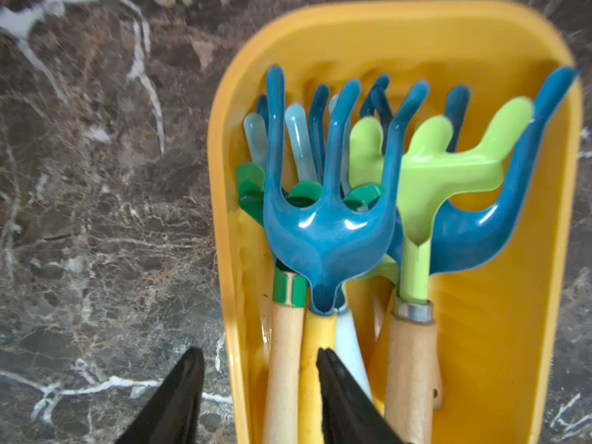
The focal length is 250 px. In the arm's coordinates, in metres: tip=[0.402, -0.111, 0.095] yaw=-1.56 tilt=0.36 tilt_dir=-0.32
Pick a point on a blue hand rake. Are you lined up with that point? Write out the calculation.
Blue hand rake: pixel (327, 231)
Spot straight below the gripper: (246, 280)
Error right in the picture ~ 0.030 m
Error up in the picture ~ 0.045 m
Picture right, in the arm's axes = (cos(yaw), sin(yaw)) = (cos(-1.56), sin(-1.56)) = (0.011, -1.000)
Picture up, in the arm's axes = (-sin(yaw), cos(yaw)) = (1.000, 0.011)
Move = error right * picture right + error up * picture up = 0.030 * (0.011, -1.000) + 0.045 * (1.000, 0.011) = (0.045, -0.030) m
Target = tip + move = (0.402, -0.111) + (0.045, -0.030) = (0.447, -0.141) m
Length of the move = sqrt(0.045**2 + (-0.030)**2) = 0.054 m
Lined up (within 0.02 m)? 0.054 >= 0.02, so no
